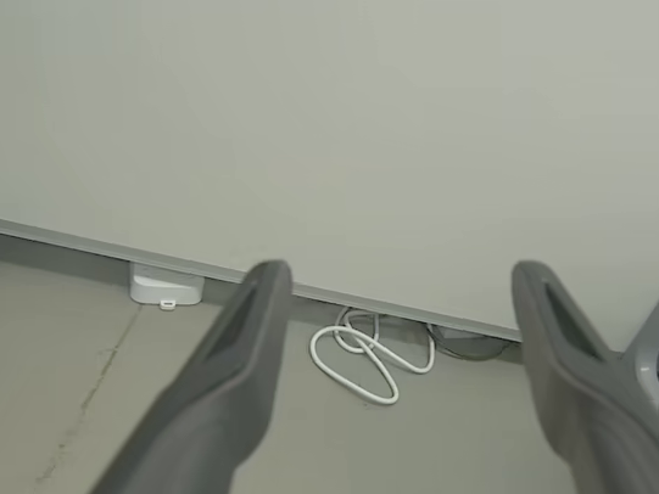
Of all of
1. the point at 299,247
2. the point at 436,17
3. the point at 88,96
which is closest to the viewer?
the point at 436,17

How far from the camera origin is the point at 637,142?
690mm

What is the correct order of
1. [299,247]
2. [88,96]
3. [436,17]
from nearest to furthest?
[436,17] < [88,96] < [299,247]

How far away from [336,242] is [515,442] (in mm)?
367

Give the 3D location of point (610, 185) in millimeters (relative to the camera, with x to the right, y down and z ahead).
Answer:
(364, -80, 725)

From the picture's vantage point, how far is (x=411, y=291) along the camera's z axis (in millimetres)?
832

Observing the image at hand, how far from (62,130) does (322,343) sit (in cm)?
42.1

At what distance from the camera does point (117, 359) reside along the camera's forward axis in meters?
0.757

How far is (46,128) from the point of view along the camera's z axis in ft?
2.386

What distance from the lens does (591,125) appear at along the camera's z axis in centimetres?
68.4

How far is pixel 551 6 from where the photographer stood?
612 millimetres

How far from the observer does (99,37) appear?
26.22 inches

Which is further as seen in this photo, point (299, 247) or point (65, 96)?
point (299, 247)

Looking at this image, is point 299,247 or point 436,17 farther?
point 299,247

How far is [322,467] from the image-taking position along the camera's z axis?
694mm

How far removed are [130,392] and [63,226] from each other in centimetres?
23.2

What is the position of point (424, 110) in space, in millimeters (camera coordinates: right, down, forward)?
(112, -161, 685)

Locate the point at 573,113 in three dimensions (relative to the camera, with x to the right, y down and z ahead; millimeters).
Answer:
(292, -161, 676)

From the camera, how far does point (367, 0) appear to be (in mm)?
624

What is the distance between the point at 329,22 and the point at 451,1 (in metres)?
0.132

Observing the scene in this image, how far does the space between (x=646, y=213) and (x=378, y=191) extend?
36.3cm

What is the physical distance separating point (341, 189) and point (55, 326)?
0.386m
